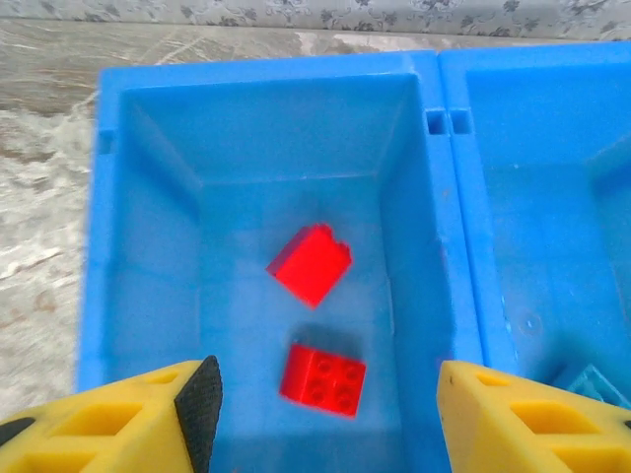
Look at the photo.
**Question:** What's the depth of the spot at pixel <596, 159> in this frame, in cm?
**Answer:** 26.0 cm

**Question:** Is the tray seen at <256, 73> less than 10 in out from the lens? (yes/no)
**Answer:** yes

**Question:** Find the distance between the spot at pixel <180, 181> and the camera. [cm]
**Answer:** 23.1 cm

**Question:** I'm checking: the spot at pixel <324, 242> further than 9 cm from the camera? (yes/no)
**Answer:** yes

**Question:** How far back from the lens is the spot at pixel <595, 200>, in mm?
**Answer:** 268 mm

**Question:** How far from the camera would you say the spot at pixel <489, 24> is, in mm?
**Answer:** 314 mm

